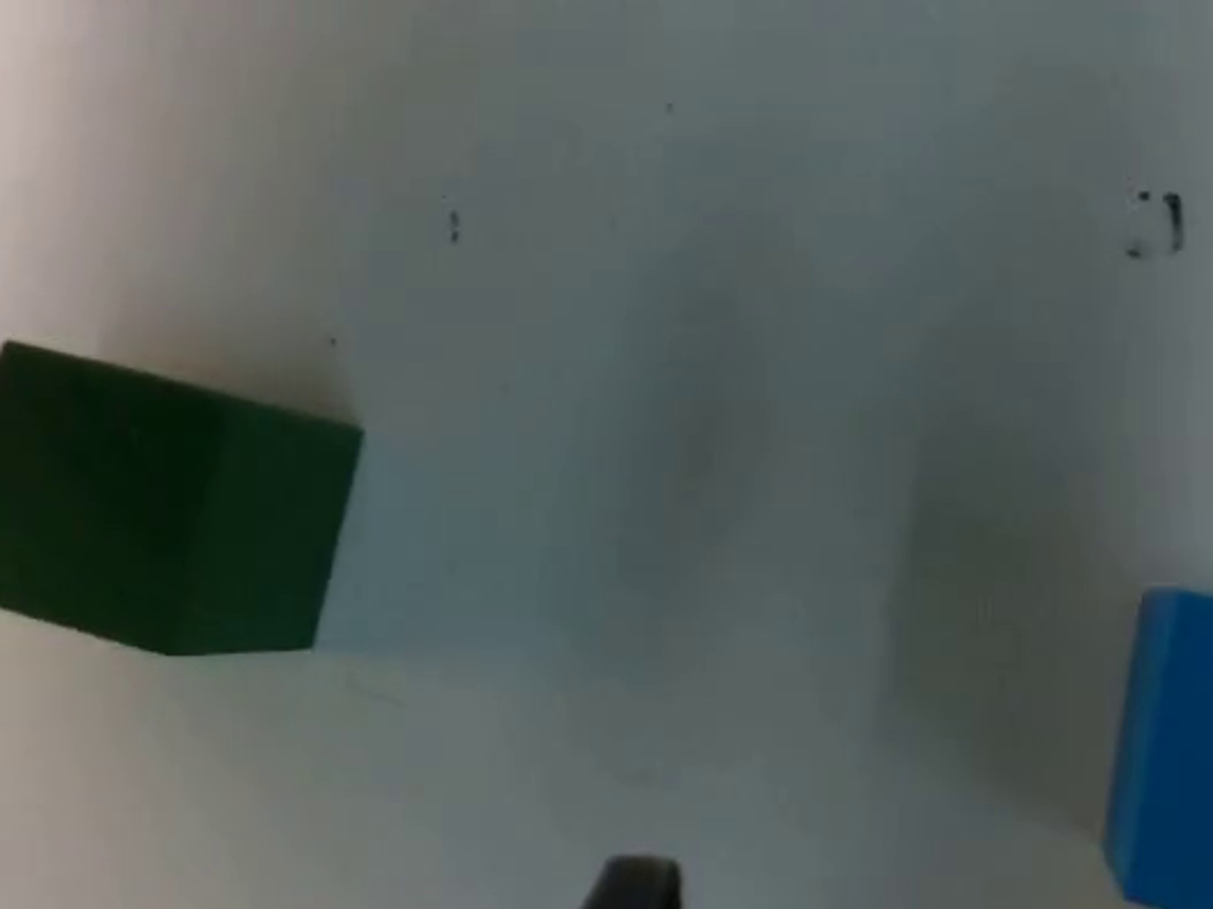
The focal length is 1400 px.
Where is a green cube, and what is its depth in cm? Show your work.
Position in the image: (171, 512)
Endpoints: (122, 641), (184, 384)
Apparent size = sqrt((184 - 122)^2 + (641 - 384)^2) = 264 px
Real size ≈ 4.8 cm
Depth = focal length * real size / apparent size = 1400 * 4.8 / 264 = 25.5 cm
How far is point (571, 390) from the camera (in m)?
0.296
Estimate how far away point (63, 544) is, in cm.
26.1
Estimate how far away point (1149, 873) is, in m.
0.222
